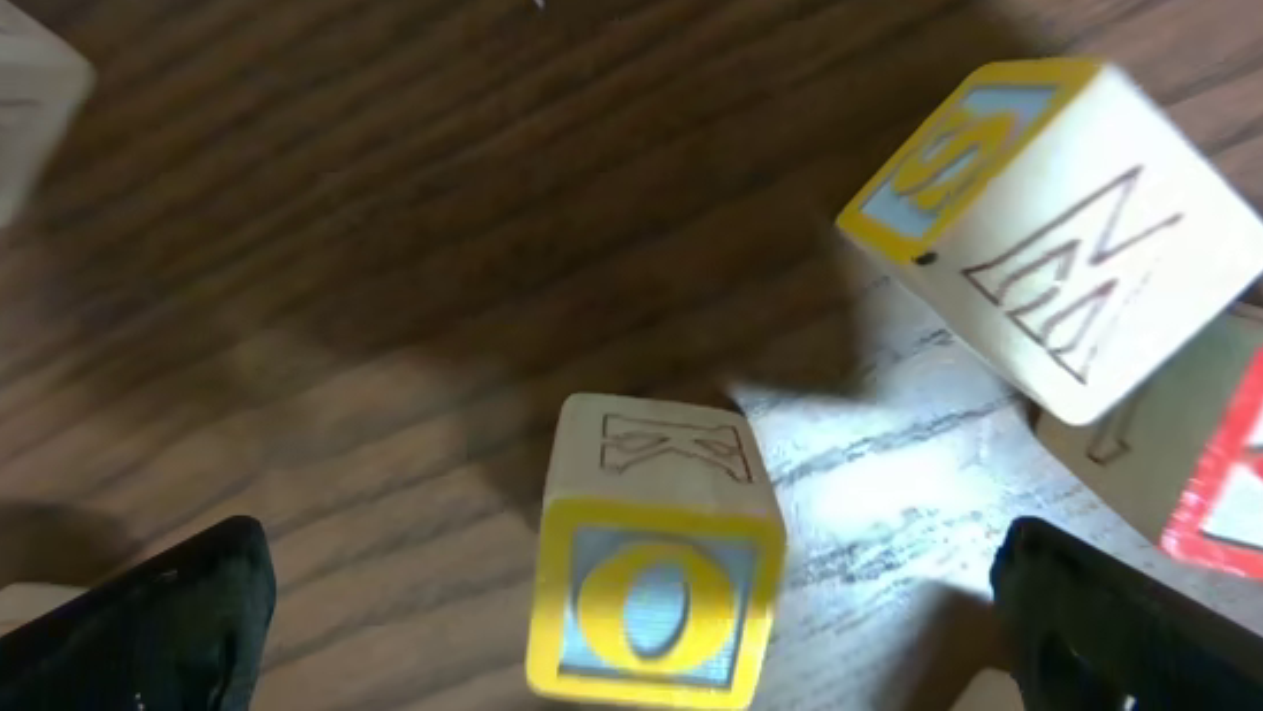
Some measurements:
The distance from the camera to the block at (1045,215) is 7.8 cm.
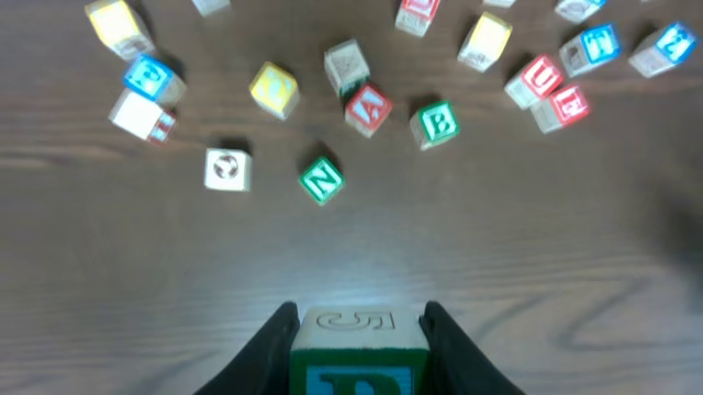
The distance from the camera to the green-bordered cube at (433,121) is 30.4 cm.
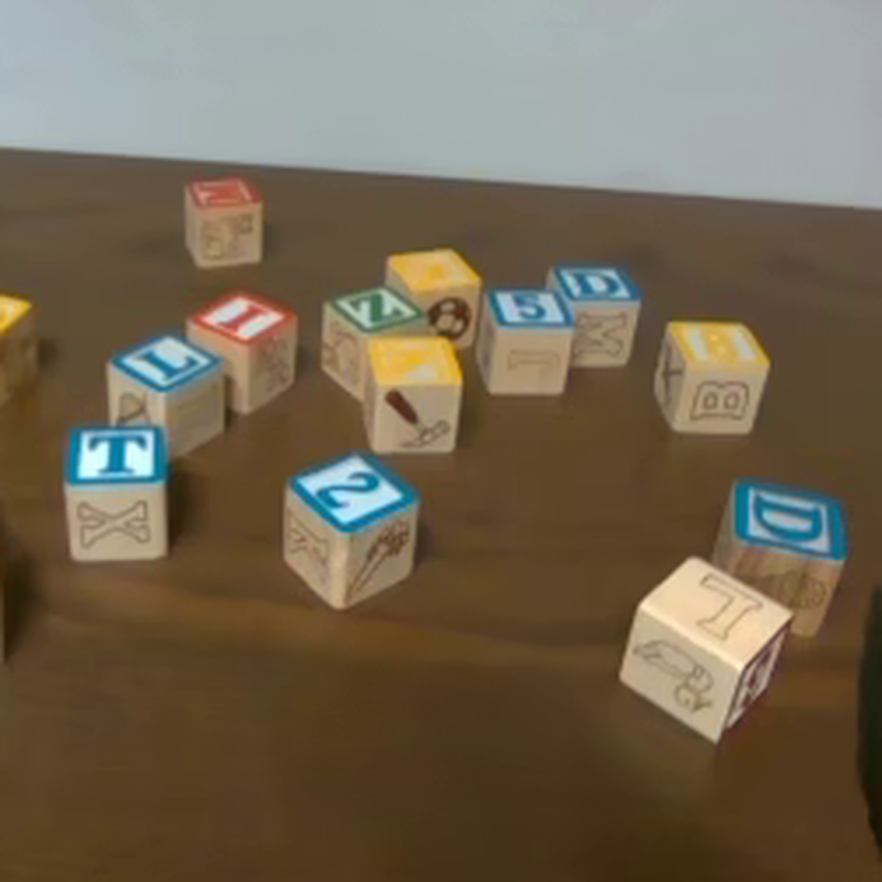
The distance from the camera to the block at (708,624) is 29.9 cm.
